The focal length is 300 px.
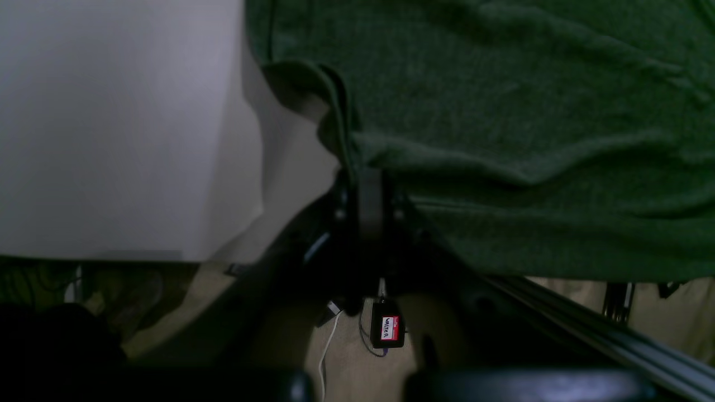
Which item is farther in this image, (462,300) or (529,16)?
(529,16)

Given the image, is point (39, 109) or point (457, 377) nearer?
point (457, 377)

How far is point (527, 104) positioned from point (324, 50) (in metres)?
0.12

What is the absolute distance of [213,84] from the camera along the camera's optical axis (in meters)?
0.14

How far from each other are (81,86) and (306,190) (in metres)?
0.11

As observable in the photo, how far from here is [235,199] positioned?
14.9cm

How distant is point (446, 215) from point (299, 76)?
99 mm

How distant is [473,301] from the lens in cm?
6.1

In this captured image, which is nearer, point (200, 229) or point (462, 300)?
point (462, 300)

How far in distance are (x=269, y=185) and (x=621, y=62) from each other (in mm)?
221

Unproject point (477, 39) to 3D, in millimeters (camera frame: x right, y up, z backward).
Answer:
(61, 88, -161)

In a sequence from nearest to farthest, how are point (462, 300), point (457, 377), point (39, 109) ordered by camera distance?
point (457, 377) < point (462, 300) < point (39, 109)

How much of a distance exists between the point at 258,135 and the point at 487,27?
0.13 meters

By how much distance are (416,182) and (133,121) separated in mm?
135

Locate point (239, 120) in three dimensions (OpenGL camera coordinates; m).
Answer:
(-0.059, 0.040, -0.145)

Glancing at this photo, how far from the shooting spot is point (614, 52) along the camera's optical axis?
180 millimetres

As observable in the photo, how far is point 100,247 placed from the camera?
14.0 cm

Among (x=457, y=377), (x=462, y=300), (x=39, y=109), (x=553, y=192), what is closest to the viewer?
(x=457, y=377)

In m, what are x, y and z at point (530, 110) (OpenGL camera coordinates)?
(0.096, 0.054, -0.173)

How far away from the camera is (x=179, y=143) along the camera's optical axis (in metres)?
0.14

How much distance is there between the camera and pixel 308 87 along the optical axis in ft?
0.48

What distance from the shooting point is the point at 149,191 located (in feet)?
0.46

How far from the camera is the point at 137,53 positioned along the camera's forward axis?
0.14 m
